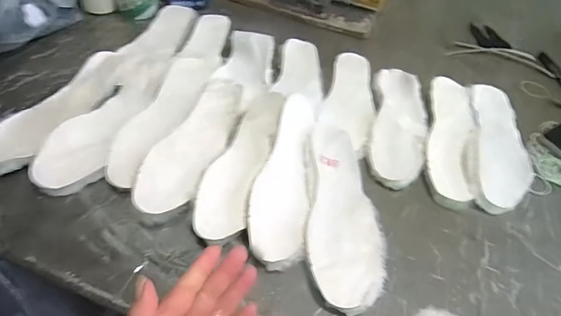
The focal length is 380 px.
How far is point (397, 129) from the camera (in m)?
0.62
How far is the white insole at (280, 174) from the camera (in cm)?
52.9
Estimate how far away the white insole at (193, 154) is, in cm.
56.3
